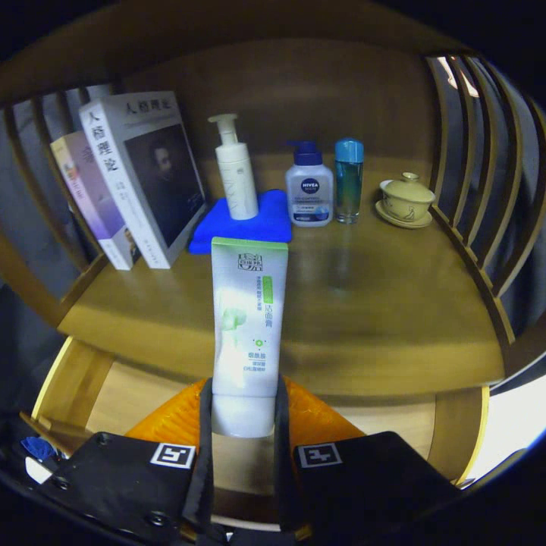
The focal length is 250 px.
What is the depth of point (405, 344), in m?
0.185
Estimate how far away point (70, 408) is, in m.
0.245
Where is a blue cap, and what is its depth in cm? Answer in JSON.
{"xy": [306, 157], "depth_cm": 25.3}
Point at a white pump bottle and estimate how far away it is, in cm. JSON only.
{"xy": [235, 170], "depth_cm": 29.2}
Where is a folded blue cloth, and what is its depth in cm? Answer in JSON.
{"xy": [246, 223], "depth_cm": 32.6}
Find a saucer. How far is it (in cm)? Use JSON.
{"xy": [392, 220], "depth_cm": 29.6}
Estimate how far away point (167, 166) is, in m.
0.280
